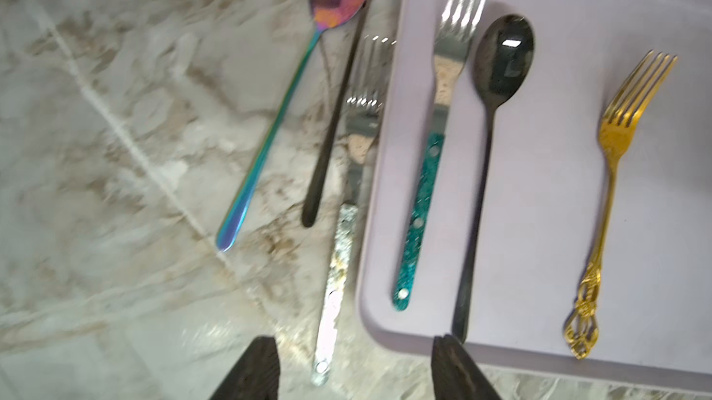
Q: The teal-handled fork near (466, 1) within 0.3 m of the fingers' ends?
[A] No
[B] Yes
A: B
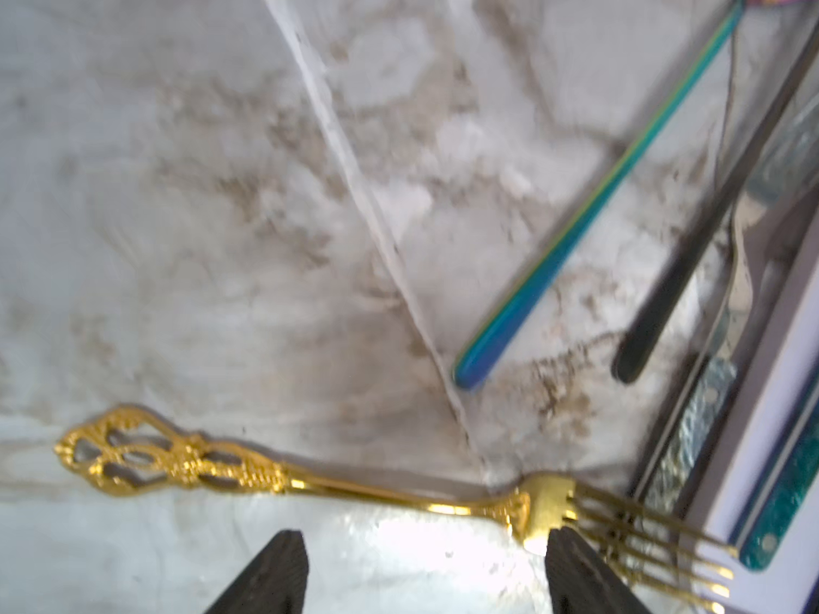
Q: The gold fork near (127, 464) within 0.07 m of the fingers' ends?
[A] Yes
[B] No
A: B
